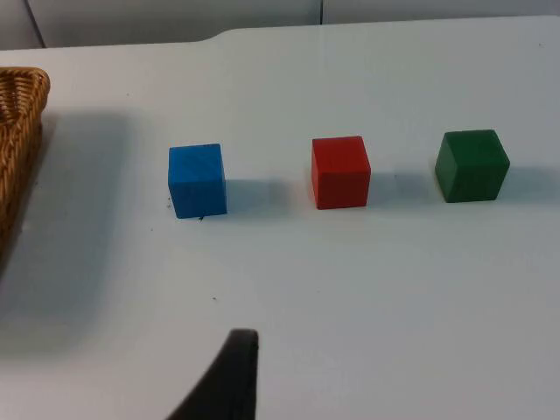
* **camera range to pixel <241, 13>:** 30 inches
* **range to pixel <347, 185>:** 19 inches
* **pixel <193, 227> to pixel <241, 13> dist:** 16 inches
* **Euclidean distance pixel <347, 185> to pixel <297, 62>:** 10 inches
* **line length pixel <450, 14> to pixel <177, 179>:** 21 inches
* **pixel <177, 179>/pixel <210, 106> farther from lens:** pixel <210, 106>
* **which nearer pixel <297, 62> vs pixel <450, 14>:** pixel <297, 62>
* **pixel <193, 227> depth value:** 20 inches
